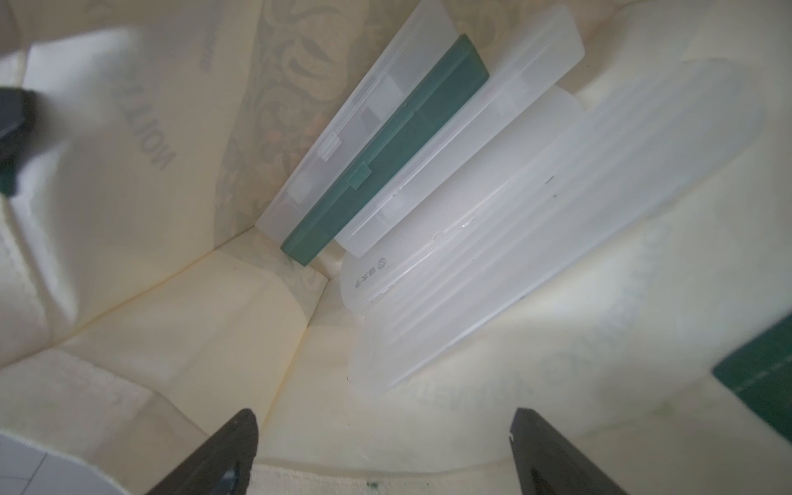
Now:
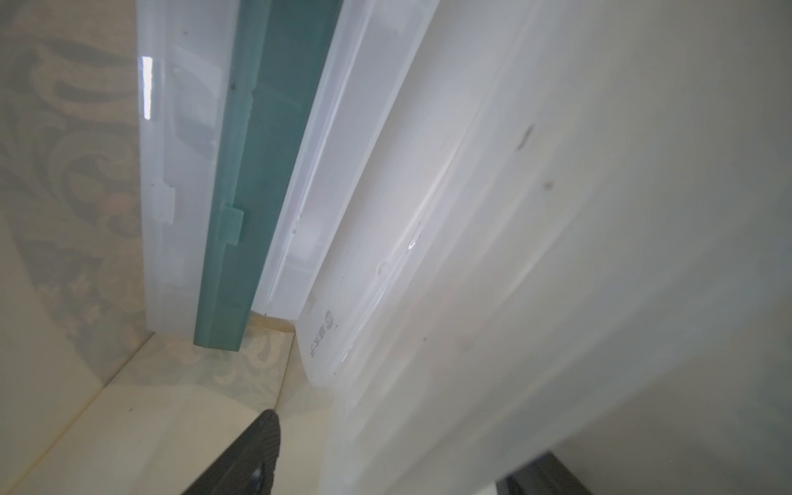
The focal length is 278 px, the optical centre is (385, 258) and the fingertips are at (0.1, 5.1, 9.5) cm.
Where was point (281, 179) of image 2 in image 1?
[400, 162]
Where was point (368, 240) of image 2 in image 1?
[432, 221]
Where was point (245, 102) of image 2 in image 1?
[407, 114]
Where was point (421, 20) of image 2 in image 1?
[512, 115]
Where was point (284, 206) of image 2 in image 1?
[394, 178]
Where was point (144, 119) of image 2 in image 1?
[349, 99]
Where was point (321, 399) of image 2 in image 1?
[349, 321]
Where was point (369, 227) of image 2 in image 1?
[436, 213]
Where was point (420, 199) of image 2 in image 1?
[478, 206]
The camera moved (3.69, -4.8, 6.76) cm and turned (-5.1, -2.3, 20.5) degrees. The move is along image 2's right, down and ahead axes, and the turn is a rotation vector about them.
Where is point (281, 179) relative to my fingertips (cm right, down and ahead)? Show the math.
Same point in image 1: (400, 162)
Lens distortion: small
With the camera's turn undone = (400, 162) rotated by (5.1, 2.3, -20.5) degrees = (371, 133)
Shift in x = 371 - 281 = 90 px
Pixels from centre = 371 - 385 = -14 px
Depth = (focal length * move right - pixels from centre * move ahead) / shift = (278 * 3.69 - (-14) * 6.76) / 90 = (1025.82 - (-94.64)) / 90 = 1120.46 / 90 = 12.4 cm
Right of the camera ≈ -4.6 cm
Down from the camera ≈ -3.3 cm
From the fingertips = (right, down, depth) - fingertips = (-4.6, -3.3, 12.4) - (0.1, 5.1, 9.5) = (-4.7, -8.4, 2.9) cm
Between the fingers? no
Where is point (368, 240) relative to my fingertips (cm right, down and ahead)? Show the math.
Same point in image 1: (432, 221)
Lens distortion: small
With the camera's turn undone = (432, 221) rotated by (5.1, 2.3, -20.5) degrees = (423, 179)
Shift in y = 179 - 240 = -61 px
Pixels from centre = 179 - 258 = -79 px
Depth = (focal length * move down - pixels from centre * move ahead) / shift = (278 * (-4.8) - (-79) * 6.76) / (-61) = (-1334.4 - (-534.04)) / (-61) = -800.36 / (-61) = 13.1 cm
Right of the camera = (x - centre x) * depth / focal length = (368 - 385) * 13.1 / 278 = -0.8 cm
Down from the camera = (y - centre y) * depth / focal length = (240 - 258) * 13.1 / 278 = -0.8 cm
From the fingertips = (right, down, depth) - fingertips = (-0.8, -0.8, 13.1) - (0.1, 5.1, 9.5) = (-0.9, -5.9, 3.6) cm
Between the fingers? no
